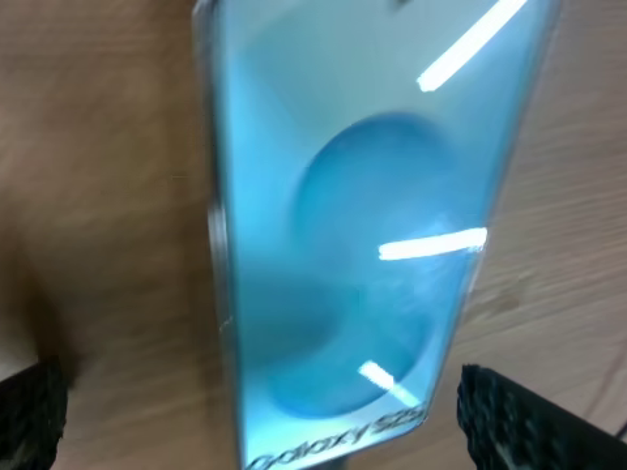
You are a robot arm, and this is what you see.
How does the arm need to move the fingertips, in the gripper frame, to reach the phone at (367, 90) in centimetres? No need to be exact. -> 2 centimetres to the right, 6 centimetres up, 1 centimetre forward
